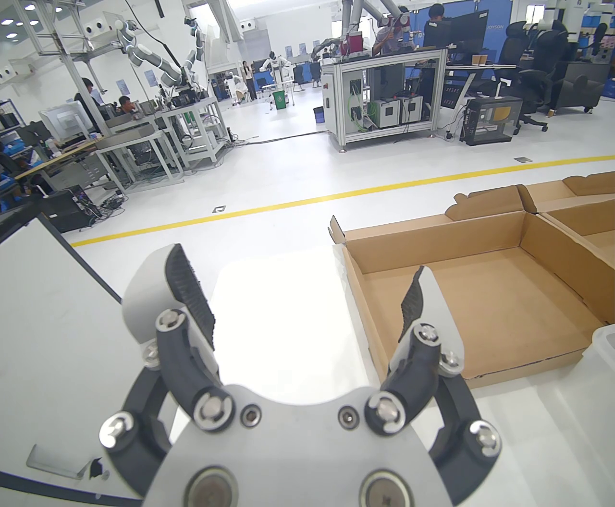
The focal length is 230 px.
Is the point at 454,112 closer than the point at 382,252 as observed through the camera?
No

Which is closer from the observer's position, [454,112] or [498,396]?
[498,396]

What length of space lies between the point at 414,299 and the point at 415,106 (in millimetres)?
3520

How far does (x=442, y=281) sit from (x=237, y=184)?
106.27 inches

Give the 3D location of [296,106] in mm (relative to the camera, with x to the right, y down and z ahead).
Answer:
(-64, -3575, 5384)

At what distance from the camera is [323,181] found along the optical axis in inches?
93.28

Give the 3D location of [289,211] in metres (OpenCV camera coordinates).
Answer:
(-0.082, -0.401, 2.042)

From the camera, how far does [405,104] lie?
8.903 ft

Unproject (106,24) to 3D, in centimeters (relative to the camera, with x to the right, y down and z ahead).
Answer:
(-267.8, -322.9, 278.4)

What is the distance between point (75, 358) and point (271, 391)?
42.6 cm

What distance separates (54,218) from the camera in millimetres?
2489

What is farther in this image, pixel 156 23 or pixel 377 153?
pixel 156 23

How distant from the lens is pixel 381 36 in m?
2.796

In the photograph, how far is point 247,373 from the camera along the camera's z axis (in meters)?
0.306

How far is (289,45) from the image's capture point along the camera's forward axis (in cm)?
515.6

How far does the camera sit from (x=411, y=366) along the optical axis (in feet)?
0.235

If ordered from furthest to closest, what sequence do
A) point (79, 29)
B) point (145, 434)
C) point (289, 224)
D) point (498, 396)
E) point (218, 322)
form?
point (79, 29)
point (289, 224)
point (218, 322)
point (498, 396)
point (145, 434)

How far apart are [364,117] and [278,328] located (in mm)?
3251

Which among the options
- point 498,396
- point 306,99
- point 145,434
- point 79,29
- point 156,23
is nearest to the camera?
point 145,434

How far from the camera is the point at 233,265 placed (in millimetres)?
489

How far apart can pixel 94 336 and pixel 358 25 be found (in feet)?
11.986

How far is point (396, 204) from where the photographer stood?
184.3 cm

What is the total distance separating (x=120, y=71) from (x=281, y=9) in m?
3.604
